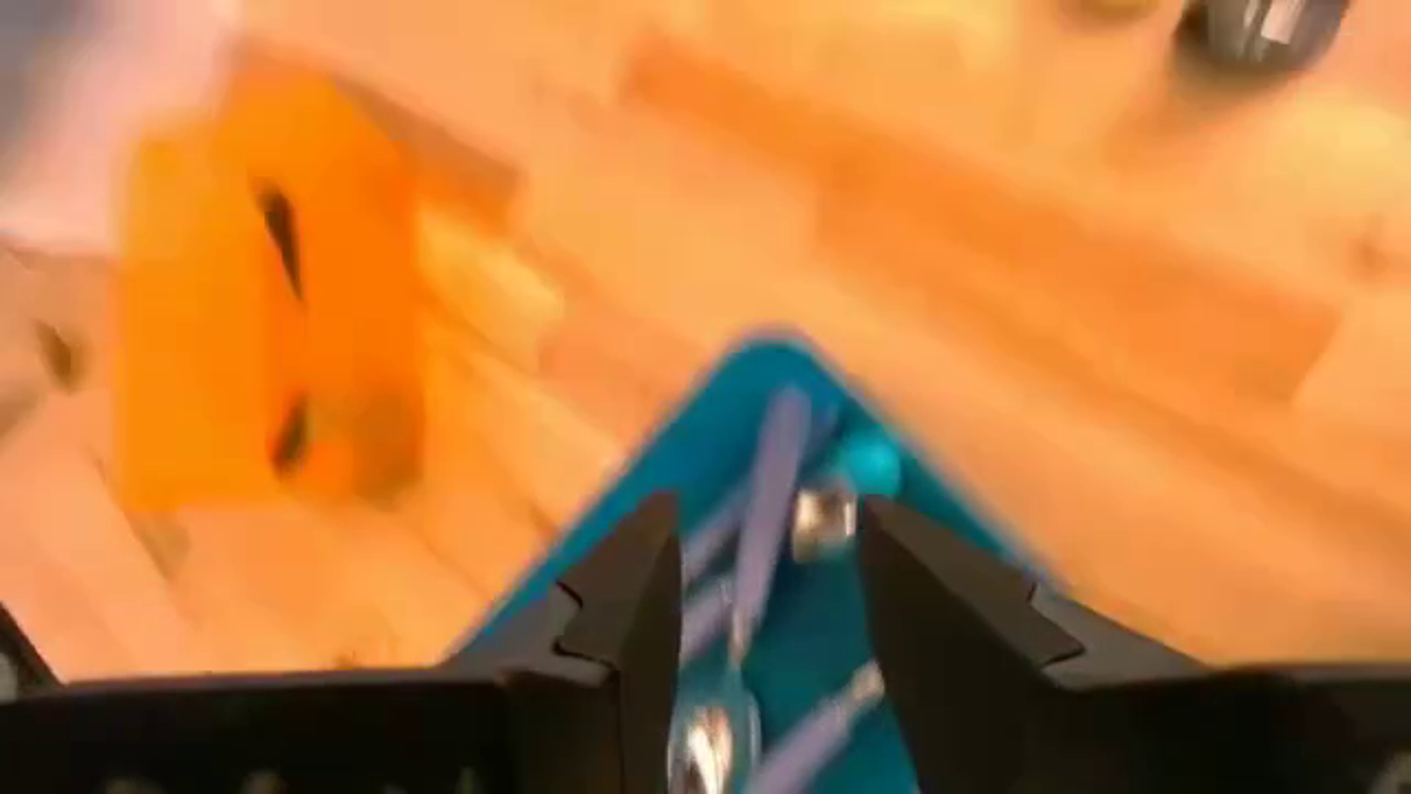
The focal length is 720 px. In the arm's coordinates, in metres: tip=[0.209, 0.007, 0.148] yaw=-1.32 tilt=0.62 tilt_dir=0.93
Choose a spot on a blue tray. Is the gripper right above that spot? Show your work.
Blue tray: pixel (830, 625)
Spot straight below the gripper: (936, 493)
Error right in the image ≈ -0.040 m
Error up in the image ≈ -0.050 m
Image right, in the arm's axes = (cos(yaw), sin(yaw)) = (cos(-1.32), sin(-1.32)) = (0.248, -0.969)
Image up, in the arm's axes = (-sin(yaw), cos(yaw)) = (0.969, 0.248)
Move = error right · image right + error up · image up = -0.040 · (0.248, -0.969) + (-0.050) · (0.969, 0.248) = (-0.058, 0.026) m
Goal = tip + move = (0.209, 0.007) + (-0.058, 0.026) = (0.151, 0.033) m
Distance to move = √((-0.058)² + 0.026²) = 0.064 m
Lined up (within 0.02 m)? 0.064 ≥ 0.02, so no
